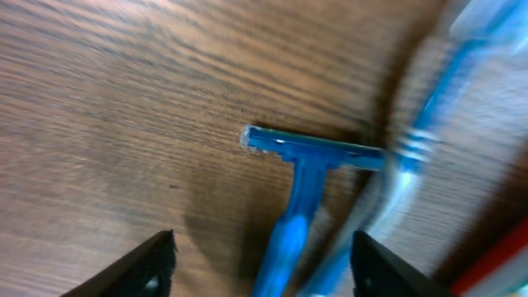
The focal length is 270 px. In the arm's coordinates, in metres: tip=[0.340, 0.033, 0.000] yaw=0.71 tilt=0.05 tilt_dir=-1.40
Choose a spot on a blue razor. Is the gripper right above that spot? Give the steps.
Blue razor: at (318, 155)
Going straight down, the gripper lands at: (263, 218)
Gap right in the picture ≈ 0.016 m
Gap up in the picture ≈ 0.037 m
Picture right, in the arm's axes = (cos(yaw), sin(yaw)) = (cos(0.71), sin(0.71)) = (0.758, 0.652)
Picture up, in the arm's axes = (-sin(yaw), cos(yaw)) = (-0.652, 0.758)
Move = gap right × picture right + gap up × picture up = 0.016 × (0.758, 0.652) + 0.037 × (-0.652, 0.758) = (-0.012, 0.038) m
Target = tip + move = (0.340, 0.033) + (-0.012, 0.038) = (0.328, 0.071) m
Length of the move = √((-0.012)² + 0.038²) = 0.040 m
Lined up (within 0.02 m)? 0.040 ≥ 0.02, so no
